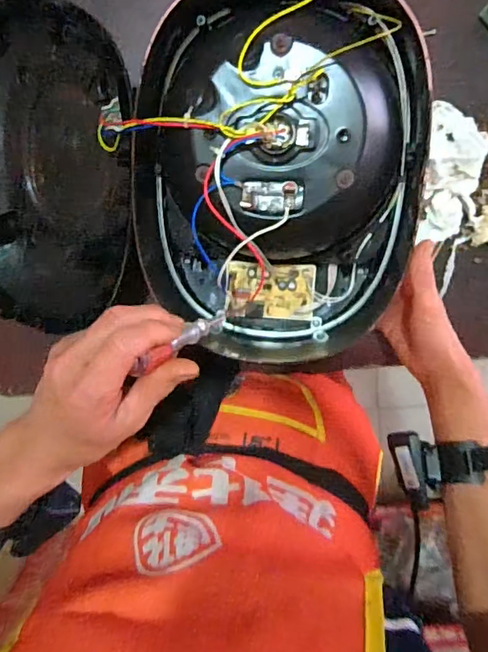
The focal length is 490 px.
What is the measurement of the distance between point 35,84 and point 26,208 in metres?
0.144

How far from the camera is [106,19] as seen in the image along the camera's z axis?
561 mm

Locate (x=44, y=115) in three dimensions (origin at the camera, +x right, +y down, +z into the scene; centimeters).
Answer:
(-22.8, -24.0, 53.5)

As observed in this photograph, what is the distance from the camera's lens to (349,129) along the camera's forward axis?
15.51 inches

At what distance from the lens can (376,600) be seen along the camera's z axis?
0.290m

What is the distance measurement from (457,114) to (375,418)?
994 millimetres

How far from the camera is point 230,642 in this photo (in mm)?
269

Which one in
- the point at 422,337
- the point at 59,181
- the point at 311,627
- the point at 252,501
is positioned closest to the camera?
the point at 311,627

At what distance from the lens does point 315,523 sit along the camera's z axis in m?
0.414

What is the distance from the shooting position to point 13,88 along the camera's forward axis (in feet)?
1.766

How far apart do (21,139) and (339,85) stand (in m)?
0.383

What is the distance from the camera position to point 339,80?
0.387 meters

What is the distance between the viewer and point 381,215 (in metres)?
0.495

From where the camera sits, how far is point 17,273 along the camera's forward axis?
602mm

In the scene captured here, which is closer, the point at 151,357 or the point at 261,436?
the point at 151,357

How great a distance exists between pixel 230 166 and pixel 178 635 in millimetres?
331

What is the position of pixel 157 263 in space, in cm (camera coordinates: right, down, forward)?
(-10.0, -7.3, 55.7)

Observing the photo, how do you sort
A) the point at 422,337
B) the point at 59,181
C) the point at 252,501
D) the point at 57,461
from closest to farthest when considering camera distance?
the point at 57,461 → the point at 252,501 → the point at 422,337 → the point at 59,181

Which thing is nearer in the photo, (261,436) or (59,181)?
(261,436)

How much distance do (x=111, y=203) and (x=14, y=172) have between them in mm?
140

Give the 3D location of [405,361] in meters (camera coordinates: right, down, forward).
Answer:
(0.164, 0.035, 0.509)

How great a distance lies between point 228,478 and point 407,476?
18.5 cm
